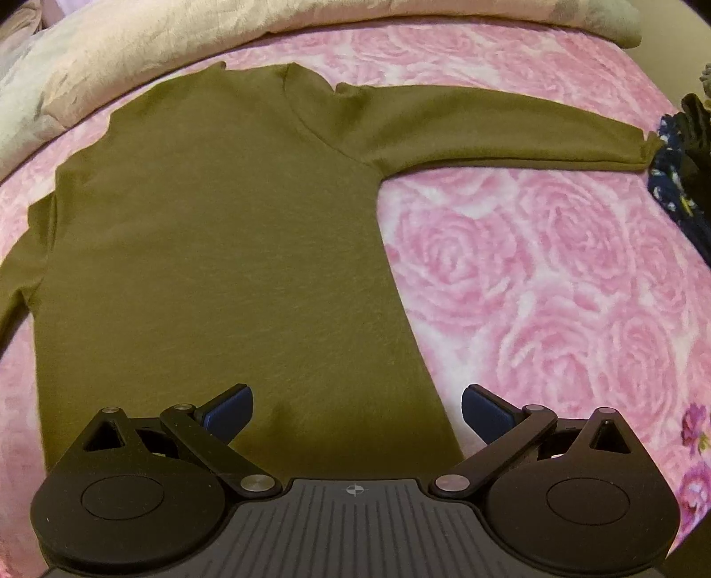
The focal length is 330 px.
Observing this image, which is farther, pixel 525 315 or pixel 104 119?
pixel 104 119

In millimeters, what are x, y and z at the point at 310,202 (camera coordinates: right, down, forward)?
(-34, -82, 242)

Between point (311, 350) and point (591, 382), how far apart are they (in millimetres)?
209

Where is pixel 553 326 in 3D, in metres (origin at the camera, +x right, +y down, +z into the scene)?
(0.146, 0.011, 0.216)

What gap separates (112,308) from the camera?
0.223 meters

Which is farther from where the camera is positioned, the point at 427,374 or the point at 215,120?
the point at 215,120

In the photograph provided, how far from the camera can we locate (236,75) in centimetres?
28.5

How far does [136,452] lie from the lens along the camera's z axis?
60 mm

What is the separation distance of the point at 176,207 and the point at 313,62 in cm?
23.4

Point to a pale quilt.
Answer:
(133, 49)

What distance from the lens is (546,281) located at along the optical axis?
0.226m

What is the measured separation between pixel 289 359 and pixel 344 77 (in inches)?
11.72

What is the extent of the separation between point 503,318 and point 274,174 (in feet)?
0.684

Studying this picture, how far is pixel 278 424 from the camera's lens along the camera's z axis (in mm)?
198

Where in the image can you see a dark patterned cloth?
(676, 196)

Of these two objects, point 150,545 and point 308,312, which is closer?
point 150,545

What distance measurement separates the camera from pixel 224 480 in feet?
0.193

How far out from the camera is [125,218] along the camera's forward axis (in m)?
0.246

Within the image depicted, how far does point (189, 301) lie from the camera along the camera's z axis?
0.731ft
